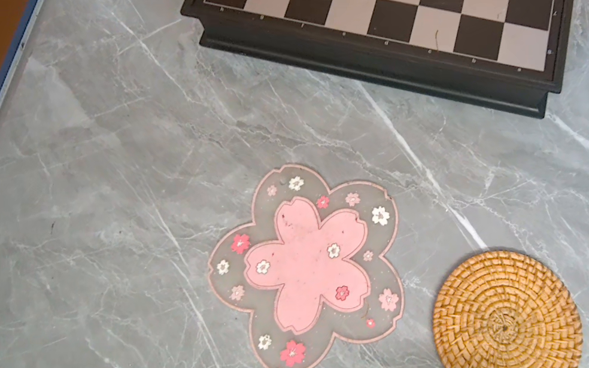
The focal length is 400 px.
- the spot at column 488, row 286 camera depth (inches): 10.8
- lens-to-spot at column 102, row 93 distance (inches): 16.5
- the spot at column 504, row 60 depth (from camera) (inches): 11.8
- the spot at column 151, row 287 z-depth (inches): 13.4
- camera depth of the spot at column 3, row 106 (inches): 17.3
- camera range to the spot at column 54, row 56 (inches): 17.5
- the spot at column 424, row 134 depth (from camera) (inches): 13.1
